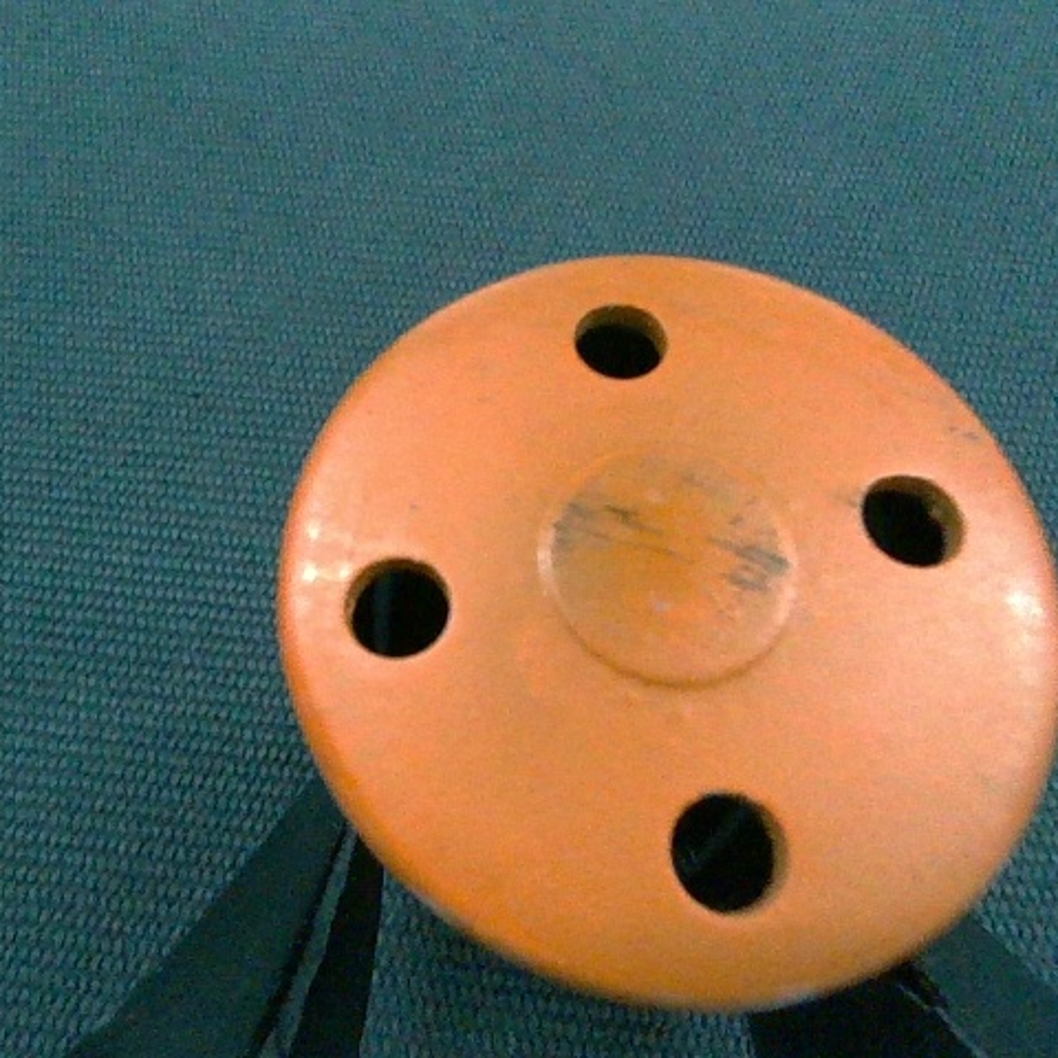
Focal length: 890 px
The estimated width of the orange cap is 5.7 centimeters.
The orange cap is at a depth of 6.2 centimeters.
